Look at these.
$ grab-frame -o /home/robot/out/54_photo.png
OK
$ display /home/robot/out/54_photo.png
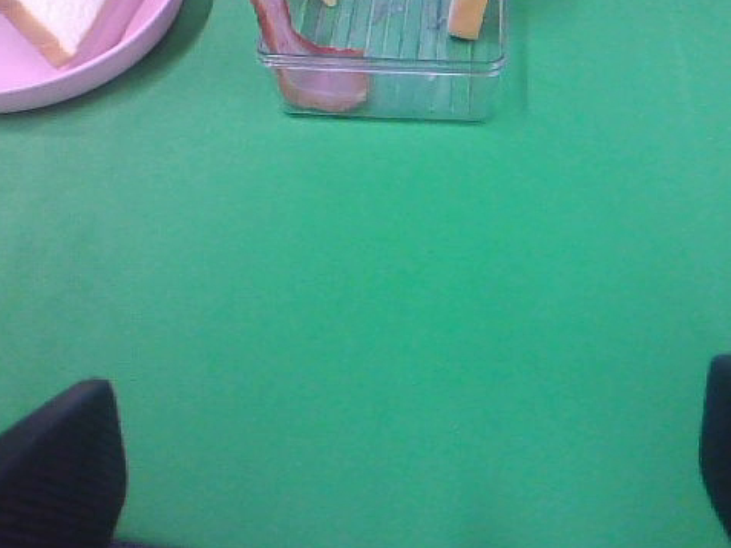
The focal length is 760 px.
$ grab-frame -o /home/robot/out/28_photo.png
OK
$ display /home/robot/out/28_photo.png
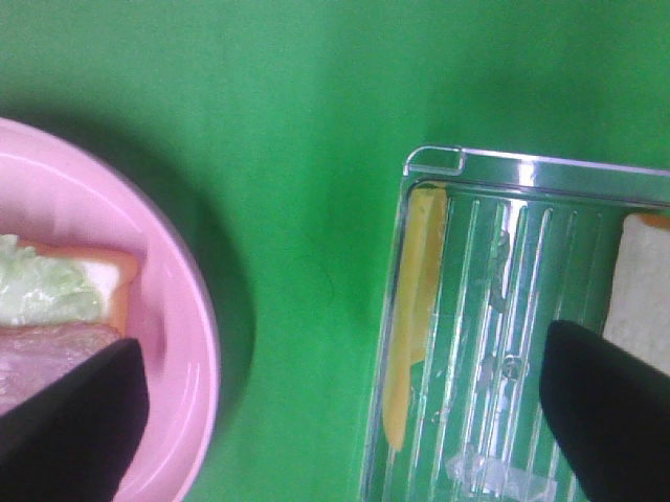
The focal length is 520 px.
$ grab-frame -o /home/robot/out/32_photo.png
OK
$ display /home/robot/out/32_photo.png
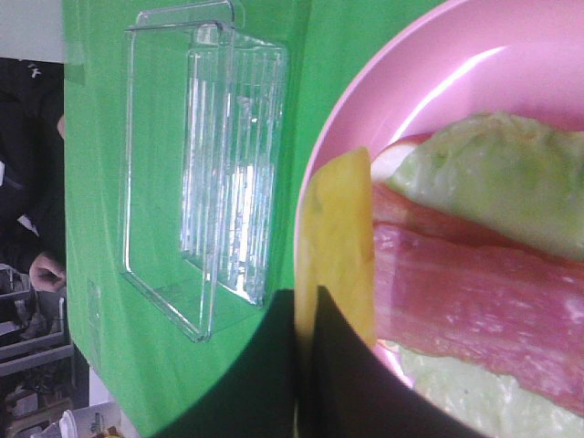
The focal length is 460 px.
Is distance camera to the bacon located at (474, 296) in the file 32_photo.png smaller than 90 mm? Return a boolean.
false
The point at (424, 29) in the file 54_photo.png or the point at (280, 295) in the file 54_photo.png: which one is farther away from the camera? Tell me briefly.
Farther: the point at (424, 29) in the file 54_photo.png
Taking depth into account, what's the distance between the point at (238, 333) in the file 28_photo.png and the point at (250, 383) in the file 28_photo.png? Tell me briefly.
Roughly 26 mm in a straight line.
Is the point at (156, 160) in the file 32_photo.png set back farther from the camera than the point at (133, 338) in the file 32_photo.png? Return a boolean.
false
